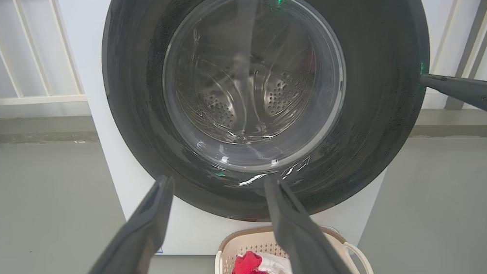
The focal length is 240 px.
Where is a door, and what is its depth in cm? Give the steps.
Position in the image: (373, 70)
Endpoints: (107, 97), (423, 97)
Size in pixels = 423 - 107 = 316 px
True size ≈ 48.5 cm
Distance = focal length · true size / size in pixels = 240 · 48.5 / 316 = 36.8 cm
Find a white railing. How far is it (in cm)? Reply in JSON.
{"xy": [5, 99], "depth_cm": 121.5}
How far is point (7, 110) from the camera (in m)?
1.348
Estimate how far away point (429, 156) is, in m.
1.060
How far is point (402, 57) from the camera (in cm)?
31.9
